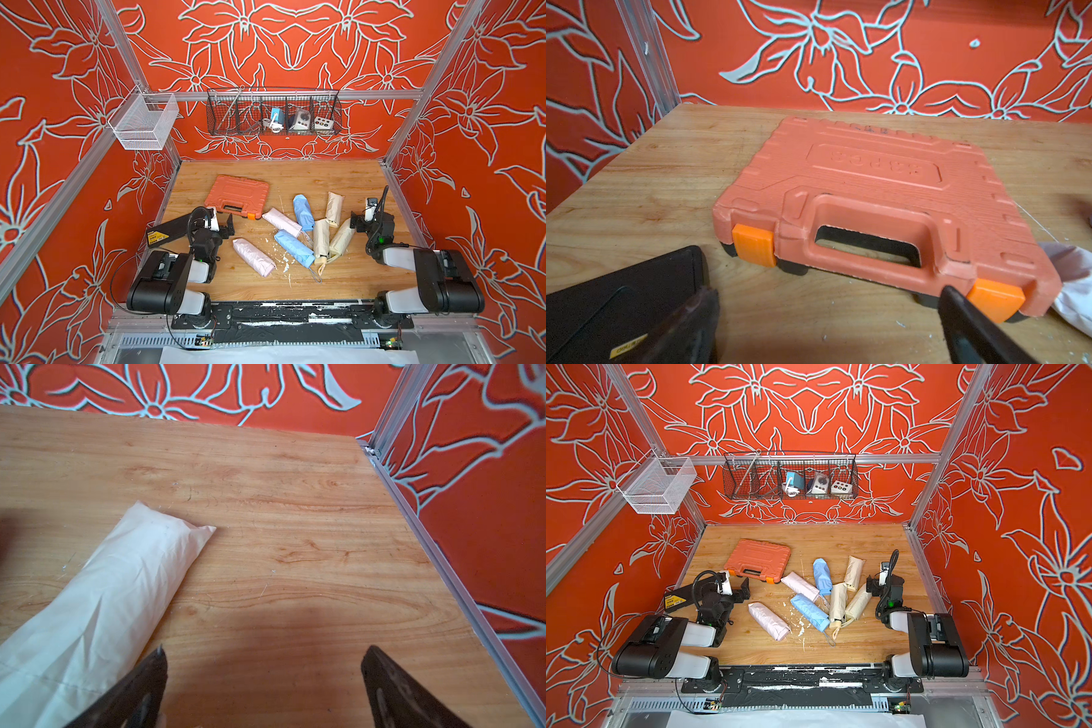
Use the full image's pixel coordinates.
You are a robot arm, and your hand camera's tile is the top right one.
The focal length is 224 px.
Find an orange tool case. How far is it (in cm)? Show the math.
Location: (878, 202)
Edge pixels: (739, 174), (1040, 247)
Span in pixels = √((1040 - 739)² + (247 - 174)²) = 310 px
Real span ≈ 25.8 cm
Depth = focal length · real span / span in pixels = 224 · 25.8 / 310 = 18.6 cm
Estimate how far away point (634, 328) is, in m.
0.146
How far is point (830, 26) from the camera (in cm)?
40.1
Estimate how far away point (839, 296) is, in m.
0.191
